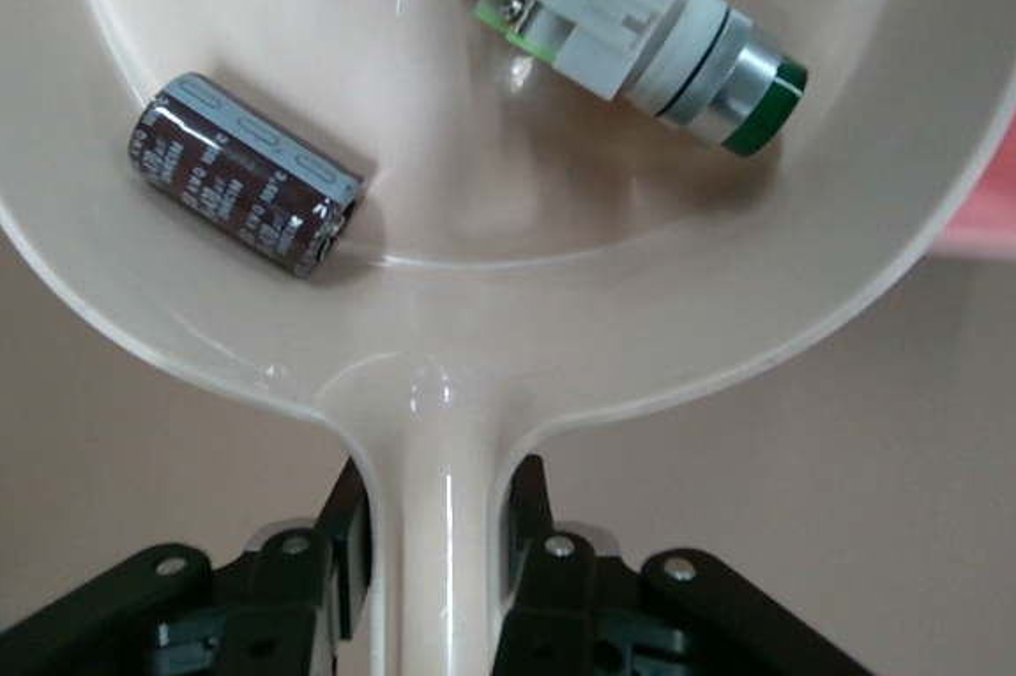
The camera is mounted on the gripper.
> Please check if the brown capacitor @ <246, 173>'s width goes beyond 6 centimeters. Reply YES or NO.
NO.
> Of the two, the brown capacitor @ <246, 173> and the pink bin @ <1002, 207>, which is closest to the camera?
The closer one is the brown capacitor.
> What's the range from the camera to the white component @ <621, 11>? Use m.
Close to 0.177 meters.
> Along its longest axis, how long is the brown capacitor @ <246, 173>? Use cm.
I'd guess 6.2 centimeters.
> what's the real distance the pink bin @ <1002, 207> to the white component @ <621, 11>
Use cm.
It comes to 17.4 centimeters.
